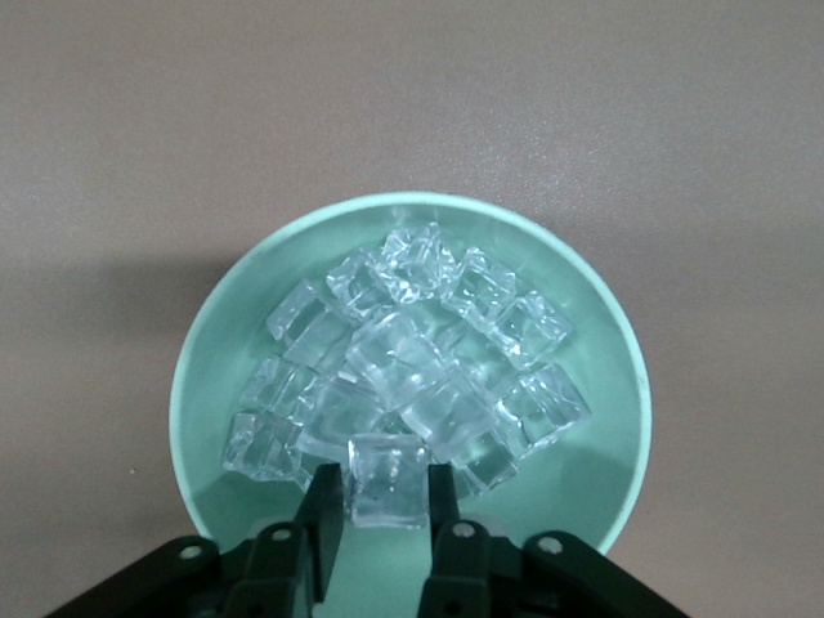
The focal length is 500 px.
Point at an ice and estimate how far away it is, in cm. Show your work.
Pixel: (388, 464)
Opposite edges: (389, 435), (389, 525)
Span in the image = 525 − 435 = 90 px
Physical span ≈ 2.7 cm
Distance = focal length × physical span / span in the image = 500 × 2.7 / 90 = 15.0 cm
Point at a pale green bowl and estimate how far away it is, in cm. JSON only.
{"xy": [580, 488], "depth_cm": 15.4}
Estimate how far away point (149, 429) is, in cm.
18.9
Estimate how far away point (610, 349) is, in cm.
14.2
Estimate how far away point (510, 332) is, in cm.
15.9
